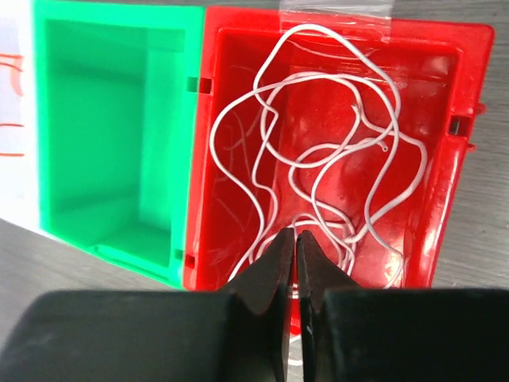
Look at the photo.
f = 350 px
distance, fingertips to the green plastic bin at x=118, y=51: 19.3 cm
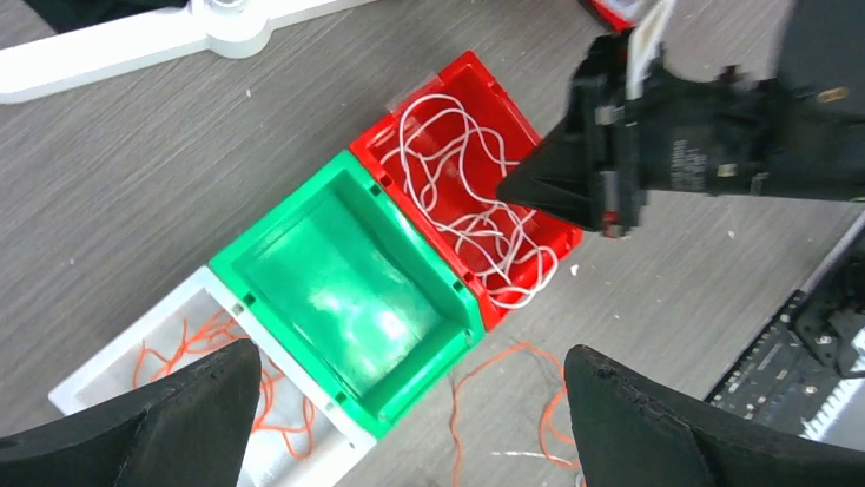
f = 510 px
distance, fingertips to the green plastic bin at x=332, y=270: 28.0 cm
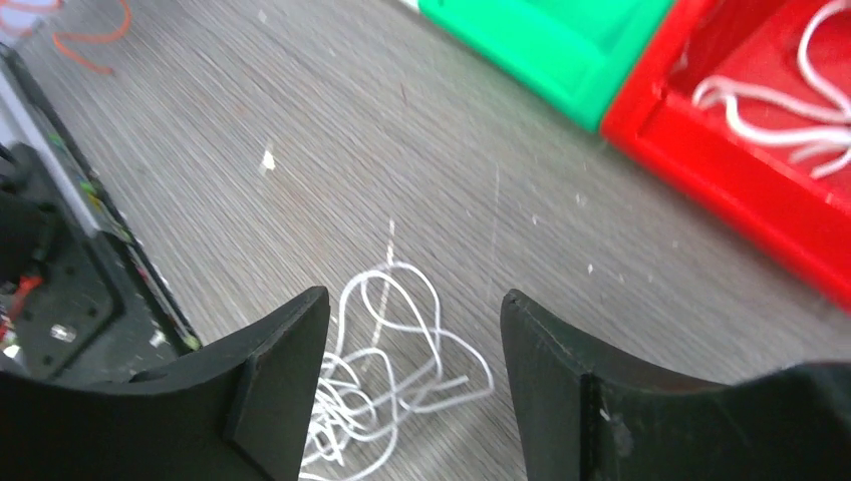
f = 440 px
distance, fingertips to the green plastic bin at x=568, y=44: 12.6 cm
